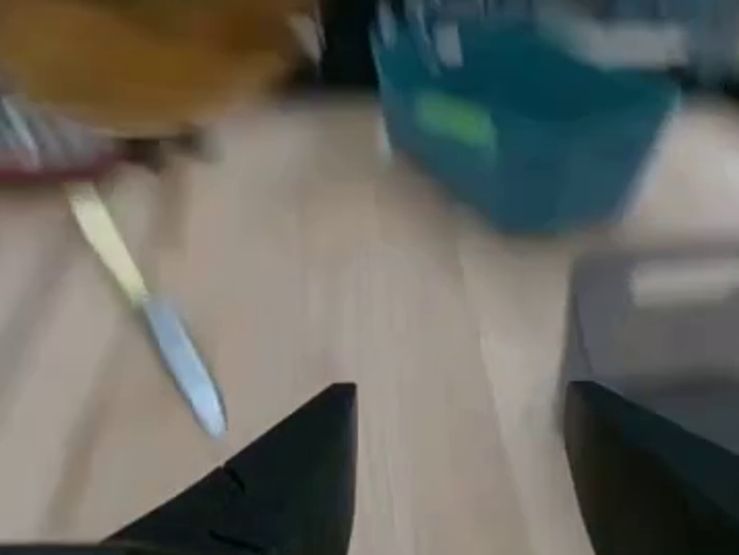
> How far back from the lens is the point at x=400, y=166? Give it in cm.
51.5 centimetres
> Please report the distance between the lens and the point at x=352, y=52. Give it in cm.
59.7 centimetres
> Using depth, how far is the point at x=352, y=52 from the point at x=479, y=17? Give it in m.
0.114 metres
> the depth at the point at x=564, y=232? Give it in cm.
44.6 centimetres
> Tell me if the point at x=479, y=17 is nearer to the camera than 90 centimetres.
yes
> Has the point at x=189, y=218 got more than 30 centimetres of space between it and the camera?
yes
